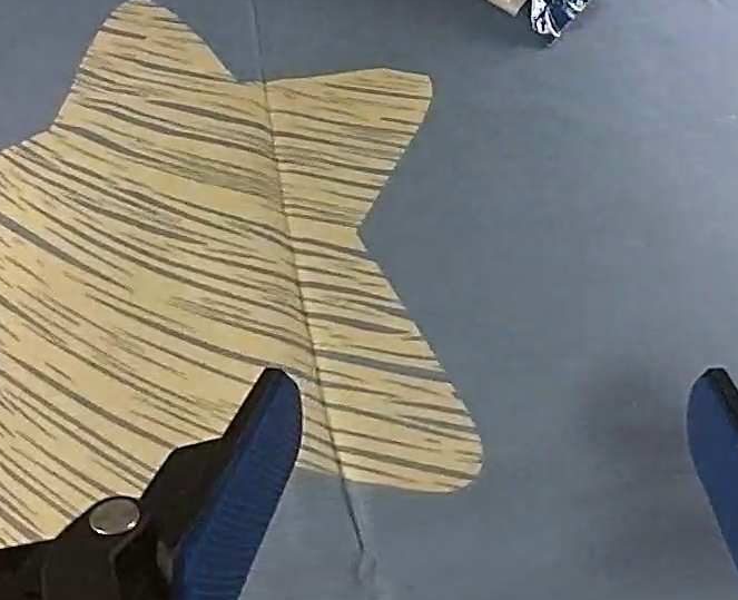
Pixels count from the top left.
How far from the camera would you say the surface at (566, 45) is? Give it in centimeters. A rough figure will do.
26 centimeters

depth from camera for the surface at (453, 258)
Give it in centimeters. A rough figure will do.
21 centimeters

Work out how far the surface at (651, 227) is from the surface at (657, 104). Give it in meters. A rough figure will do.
0.06 meters

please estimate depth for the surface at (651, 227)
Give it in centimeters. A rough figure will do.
22 centimeters

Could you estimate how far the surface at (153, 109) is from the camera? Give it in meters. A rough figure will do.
0.23 meters

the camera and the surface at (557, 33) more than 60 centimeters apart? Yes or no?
no

